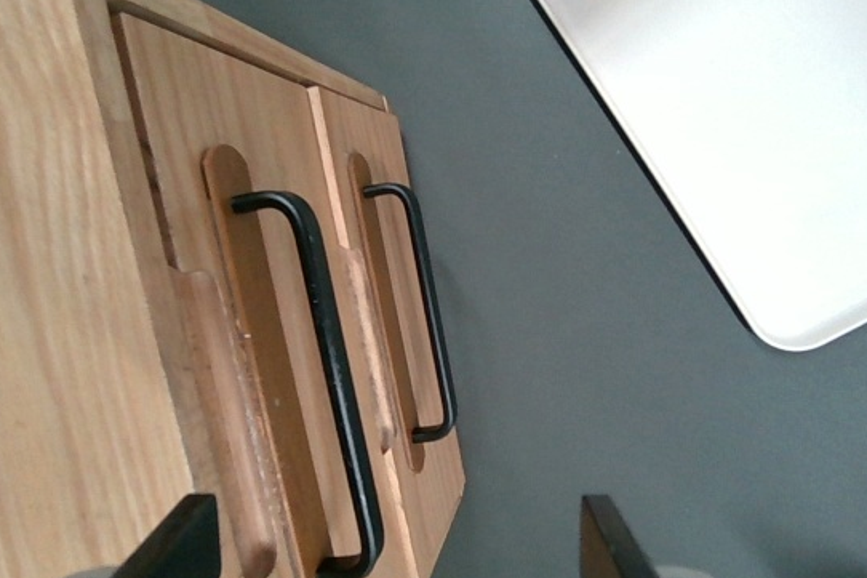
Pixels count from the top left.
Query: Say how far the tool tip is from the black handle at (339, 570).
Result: 12.6 cm
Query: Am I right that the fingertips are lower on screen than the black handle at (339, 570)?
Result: no
